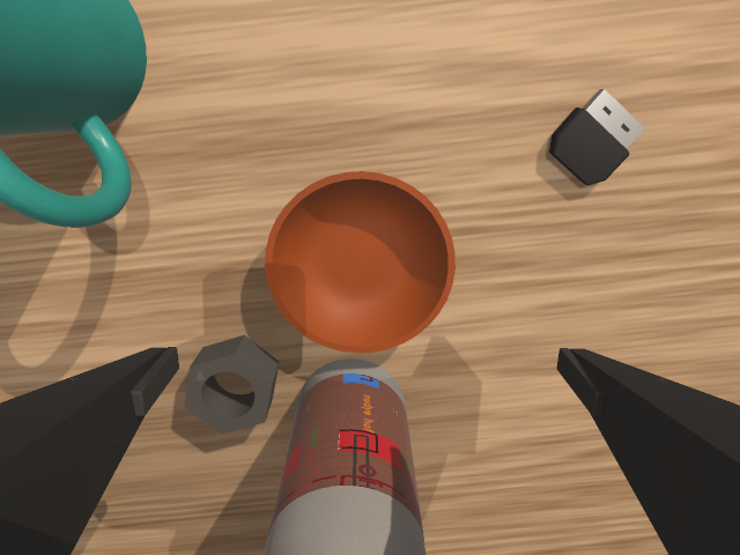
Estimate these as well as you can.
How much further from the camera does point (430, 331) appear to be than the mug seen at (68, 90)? 8.5 cm
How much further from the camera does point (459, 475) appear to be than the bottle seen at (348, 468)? 10.1 cm
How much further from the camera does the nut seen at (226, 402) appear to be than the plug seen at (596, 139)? 3.8 cm
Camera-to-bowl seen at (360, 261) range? 22.8 cm
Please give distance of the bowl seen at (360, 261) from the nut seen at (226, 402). 9.8 cm
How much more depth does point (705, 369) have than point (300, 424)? 4.0 cm
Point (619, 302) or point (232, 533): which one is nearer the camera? point (619, 302)
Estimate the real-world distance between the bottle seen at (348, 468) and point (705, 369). 19.8 cm
